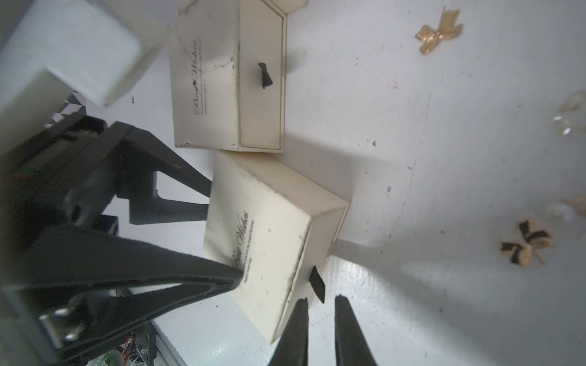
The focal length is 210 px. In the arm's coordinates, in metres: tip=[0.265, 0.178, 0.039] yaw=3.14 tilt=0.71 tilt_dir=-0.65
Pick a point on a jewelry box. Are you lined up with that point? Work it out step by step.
Jewelry box: at (262, 221)
Where the gripper would land if it went straight down: (324, 293)
Error right in the image ≈ -0.026 m
Error up in the image ≈ 0.035 m
Image right, in the arm's axes = (cos(yaw), sin(yaw)) = (cos(3.14), sin(3.14)) = (-1.000, 0.002)
Image up, in the arm's axes = (-sin(yaw), cos(yaw)) = (-0.002, -1.000)
Move = error right × image right + error up × image up = -0.026 × (-1.000, 0.002) + 0.035 × (-0.002, -1.000) = (0.026, -0.035) m
Target = tip + move = (0.265, 0.178) + (0.026, -0.035) = (0.291, 0.143) m
Length of the move = √(0.026² + (-0.035)²) = 0.044 m
Lined up (within 0.02 m)? 0.044 ≥ 0.02, so no
